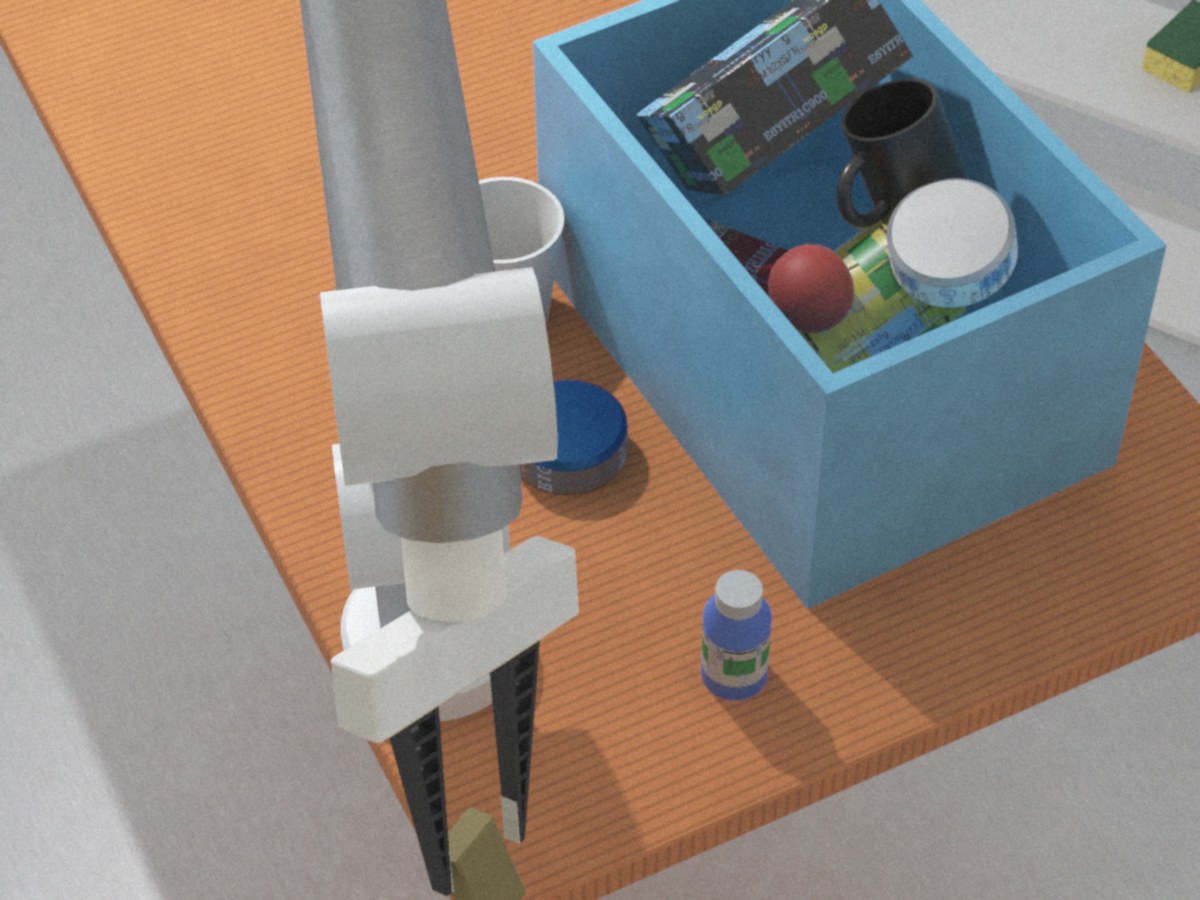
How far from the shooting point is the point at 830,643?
1686 mm

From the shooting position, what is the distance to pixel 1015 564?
1728 mm

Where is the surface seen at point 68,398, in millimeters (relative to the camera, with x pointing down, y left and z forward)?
(-59, 612, 2885)

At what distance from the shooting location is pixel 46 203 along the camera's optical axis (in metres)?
3.10

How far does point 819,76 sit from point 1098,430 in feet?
1.02

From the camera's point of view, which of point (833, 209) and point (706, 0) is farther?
point (833, 209)

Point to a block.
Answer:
(481, 860)

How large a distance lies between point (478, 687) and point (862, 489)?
281 mm

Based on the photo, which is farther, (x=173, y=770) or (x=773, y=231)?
(x=173, y=770)

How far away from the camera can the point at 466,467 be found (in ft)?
3.84

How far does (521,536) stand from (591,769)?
0.20m

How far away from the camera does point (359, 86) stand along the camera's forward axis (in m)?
1.22

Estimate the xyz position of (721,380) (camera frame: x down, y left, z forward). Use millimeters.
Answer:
(-47, -82, 1682)

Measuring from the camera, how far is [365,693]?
1186 millimetres

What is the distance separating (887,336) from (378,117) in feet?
2.01

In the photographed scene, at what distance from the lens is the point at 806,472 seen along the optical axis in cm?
161.3

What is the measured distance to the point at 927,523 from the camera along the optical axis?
5.601ft

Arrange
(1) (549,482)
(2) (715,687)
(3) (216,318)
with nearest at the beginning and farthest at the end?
(2) (715,687), (1) (549,482), (3) (216,318)

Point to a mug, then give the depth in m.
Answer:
(895, 147), 1.680 m
